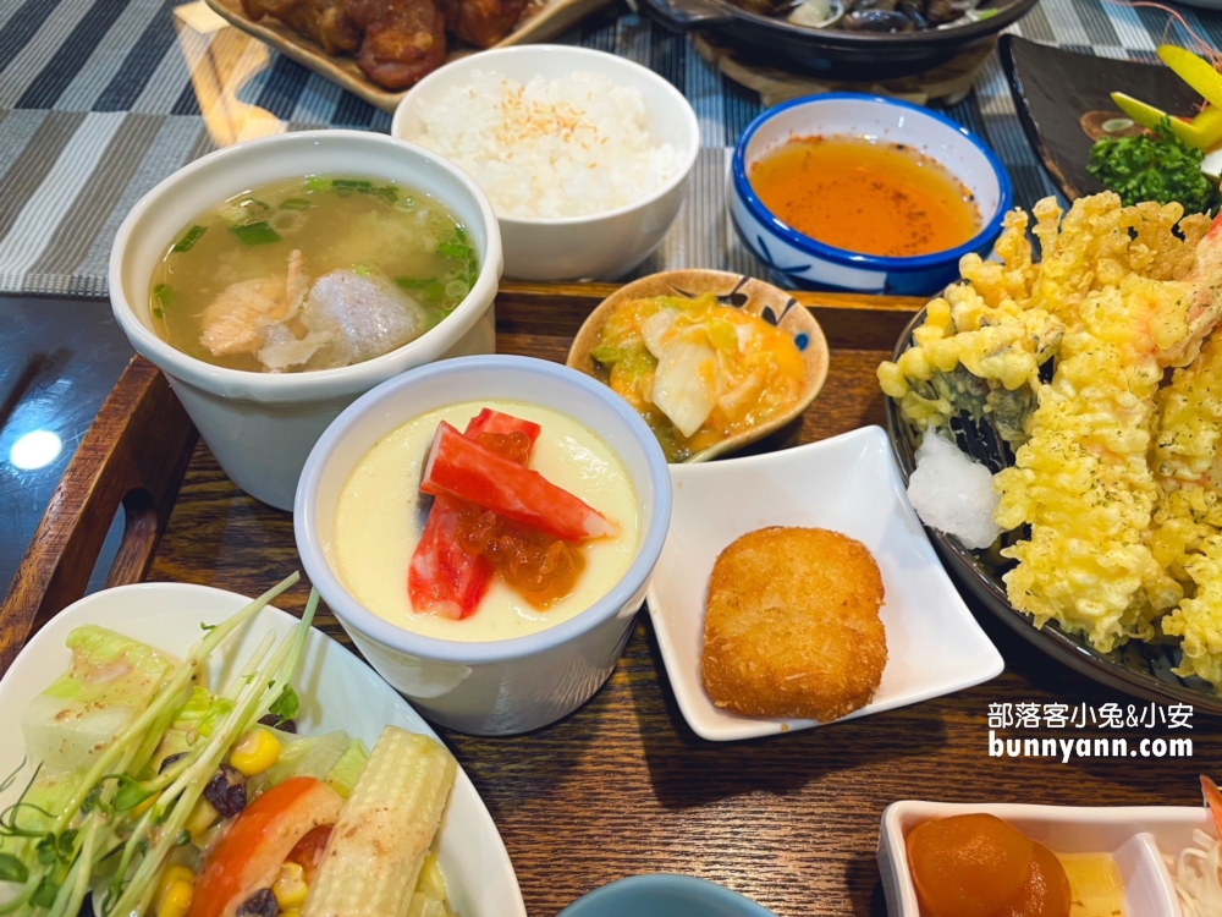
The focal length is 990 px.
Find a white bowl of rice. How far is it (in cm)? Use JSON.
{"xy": [562, 153], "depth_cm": 36.8}
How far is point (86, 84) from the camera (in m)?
0.439
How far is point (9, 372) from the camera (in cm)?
32.6
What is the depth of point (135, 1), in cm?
48.7
